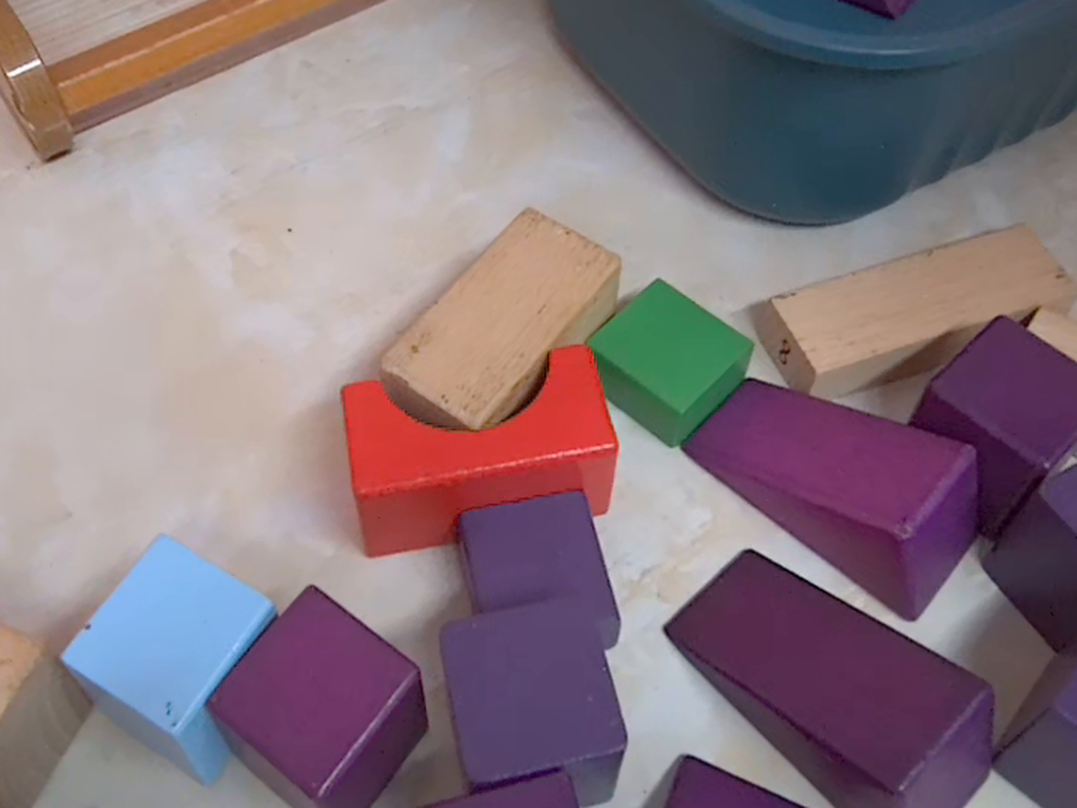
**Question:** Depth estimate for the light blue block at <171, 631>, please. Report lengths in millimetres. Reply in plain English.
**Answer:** The camera is separated from the light blue block at <171, 631> by 193 millimetres.

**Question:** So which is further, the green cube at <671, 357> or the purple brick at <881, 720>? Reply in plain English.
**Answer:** Of the green cube at <671, 357> and the purple brick at <881, 720>, the more remote from the camera is the green cube.

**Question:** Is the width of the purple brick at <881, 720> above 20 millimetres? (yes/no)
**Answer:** yes

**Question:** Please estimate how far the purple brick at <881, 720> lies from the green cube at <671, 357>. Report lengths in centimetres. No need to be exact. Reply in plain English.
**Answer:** The straight-line distance between the purple brick at <881, 720> and the green cube at <671, 357> is 9 centimetres.

